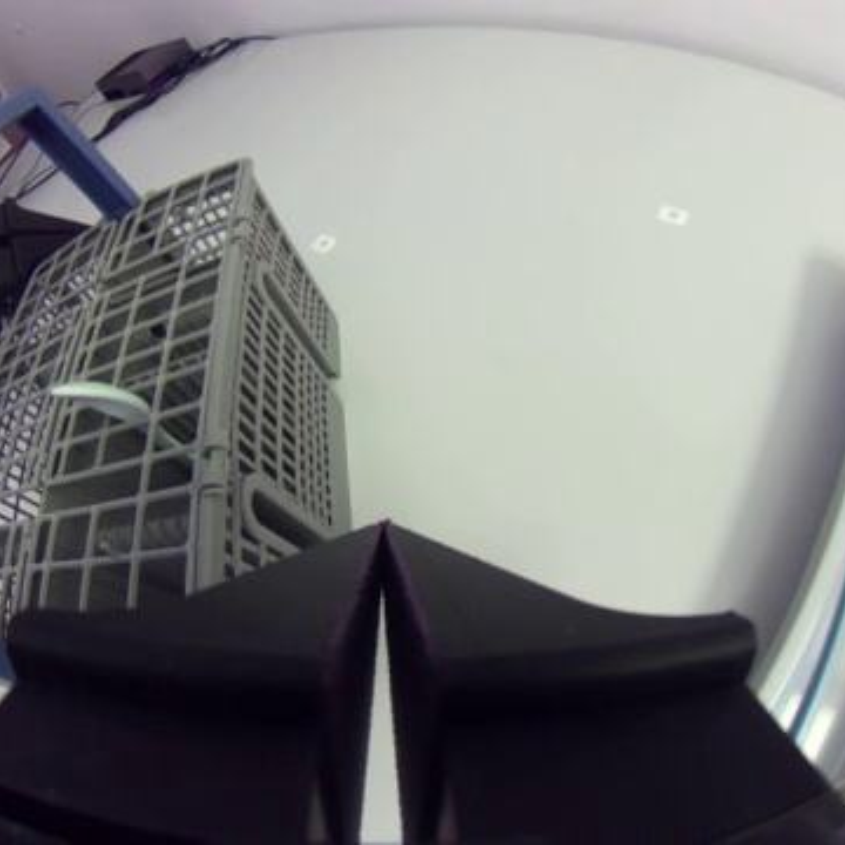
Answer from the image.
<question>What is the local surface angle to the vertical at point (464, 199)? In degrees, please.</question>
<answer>90°</answer>
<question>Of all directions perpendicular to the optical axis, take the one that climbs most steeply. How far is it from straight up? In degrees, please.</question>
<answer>58°</answer>
